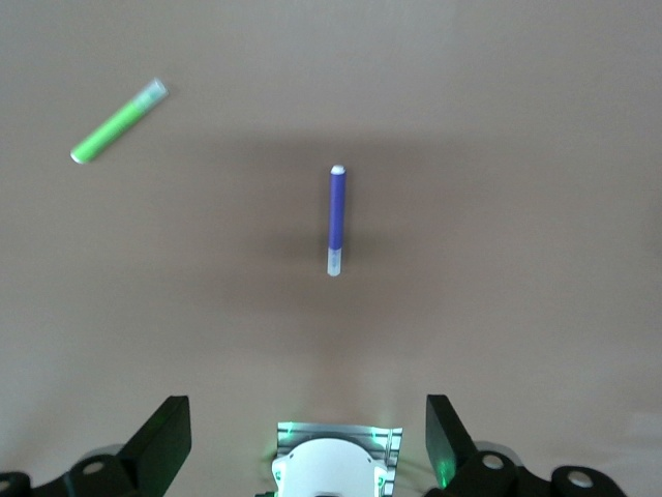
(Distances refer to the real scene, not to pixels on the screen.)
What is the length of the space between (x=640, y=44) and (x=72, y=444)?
92.6 centimetres

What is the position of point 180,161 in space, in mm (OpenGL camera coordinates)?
(-167, 100, -433)

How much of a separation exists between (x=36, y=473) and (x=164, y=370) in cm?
36.9

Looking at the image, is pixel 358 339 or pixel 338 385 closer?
pixel 358 339

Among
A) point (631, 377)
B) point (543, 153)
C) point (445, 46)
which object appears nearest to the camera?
point (445, 46)

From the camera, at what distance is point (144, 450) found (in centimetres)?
11.5

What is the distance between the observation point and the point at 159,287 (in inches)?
20.07

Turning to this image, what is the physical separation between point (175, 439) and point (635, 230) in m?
0.521

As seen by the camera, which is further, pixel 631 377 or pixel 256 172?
pixel 631 377

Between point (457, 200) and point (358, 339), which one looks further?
point (358, 339)

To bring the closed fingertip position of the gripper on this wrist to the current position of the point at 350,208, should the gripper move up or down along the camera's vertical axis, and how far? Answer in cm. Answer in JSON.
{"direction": "up", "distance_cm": 11.2}

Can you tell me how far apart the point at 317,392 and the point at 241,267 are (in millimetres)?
228

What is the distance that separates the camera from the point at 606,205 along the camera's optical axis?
444mm

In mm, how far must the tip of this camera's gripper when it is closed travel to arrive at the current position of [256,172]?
321

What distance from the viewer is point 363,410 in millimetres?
603

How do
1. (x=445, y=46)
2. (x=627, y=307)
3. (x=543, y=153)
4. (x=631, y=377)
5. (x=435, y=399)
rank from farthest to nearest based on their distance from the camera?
(x=631, y=377) > (x=627, y=307) > (x=543, y=153) > (x=445, y=46) > (x=435, y=399)

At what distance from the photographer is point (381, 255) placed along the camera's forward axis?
480 mm

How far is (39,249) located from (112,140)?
18.3 cm

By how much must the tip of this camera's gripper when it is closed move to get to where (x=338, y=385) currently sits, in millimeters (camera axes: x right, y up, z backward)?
(17, -130, -416)

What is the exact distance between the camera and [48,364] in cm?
57.6

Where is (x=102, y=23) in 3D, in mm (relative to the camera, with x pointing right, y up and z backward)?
(-218, 216, -374)

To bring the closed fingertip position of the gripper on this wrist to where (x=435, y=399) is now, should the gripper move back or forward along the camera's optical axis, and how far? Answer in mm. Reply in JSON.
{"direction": "back", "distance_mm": 21}

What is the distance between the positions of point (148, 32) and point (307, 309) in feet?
1.135

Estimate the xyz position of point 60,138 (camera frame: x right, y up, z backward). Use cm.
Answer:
(-29.3, 12.3, -42.5)

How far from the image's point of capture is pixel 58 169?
44.1 cm

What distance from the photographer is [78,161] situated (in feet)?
1.414

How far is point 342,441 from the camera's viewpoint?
2.062 ft
